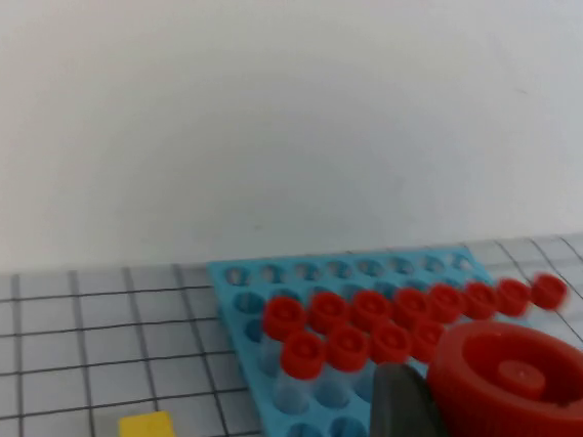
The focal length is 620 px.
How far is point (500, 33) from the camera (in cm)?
56.4
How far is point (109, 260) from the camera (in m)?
0.622
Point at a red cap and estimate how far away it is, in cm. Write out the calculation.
Position in the image: (303, 352)
Endpoints: (295, 378), (310, 333)
Size in the image = √((310 - 295)² + (378 - 333)²) = 47 px
True size ≈ 3.2 cm
Distance = focal length × true size / size in the image = 620 × 3.2 / 47 = 42.2 cm
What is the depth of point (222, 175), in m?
0.589
